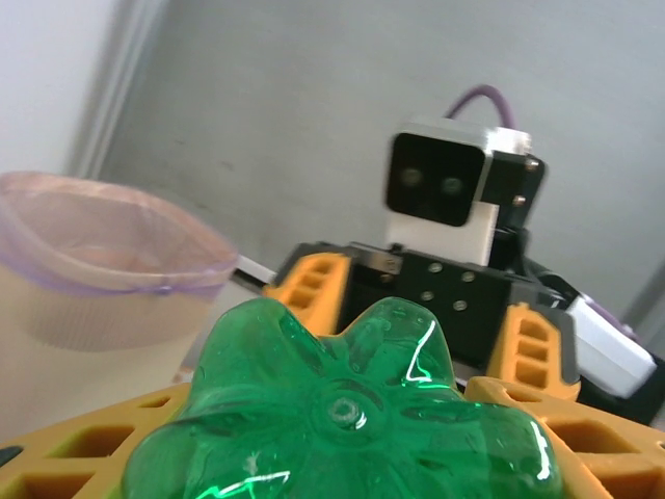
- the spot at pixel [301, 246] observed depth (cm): 19.9
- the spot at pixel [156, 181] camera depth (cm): 83.7
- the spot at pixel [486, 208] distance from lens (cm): 18.7
